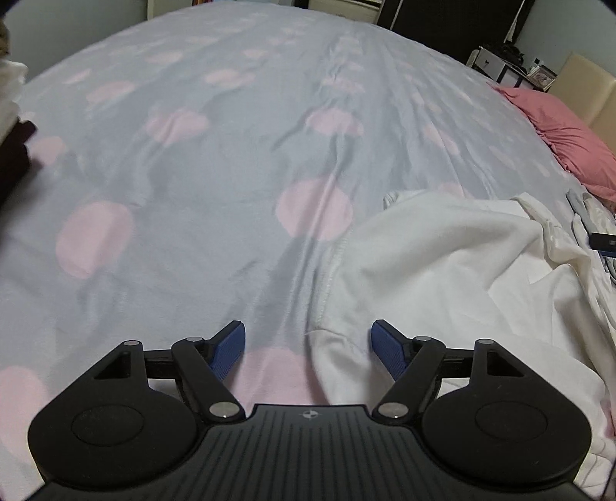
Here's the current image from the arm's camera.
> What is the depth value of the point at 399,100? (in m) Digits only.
0.438
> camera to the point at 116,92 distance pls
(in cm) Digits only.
29.6
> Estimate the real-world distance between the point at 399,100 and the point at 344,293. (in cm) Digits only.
42.2
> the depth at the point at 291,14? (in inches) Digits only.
32.8
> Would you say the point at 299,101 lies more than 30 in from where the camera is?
no
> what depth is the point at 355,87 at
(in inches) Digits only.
16.6
